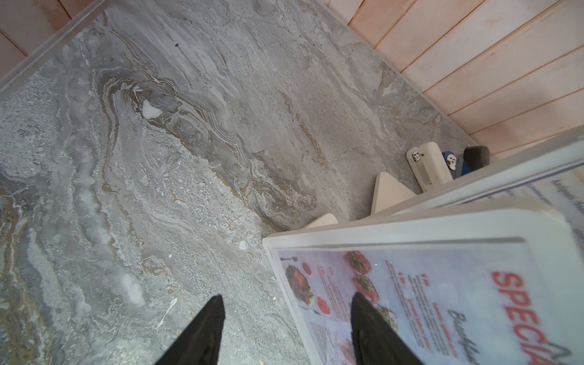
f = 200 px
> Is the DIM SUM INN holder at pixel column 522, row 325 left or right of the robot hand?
right
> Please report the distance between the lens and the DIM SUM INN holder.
roughly 7.1 cm
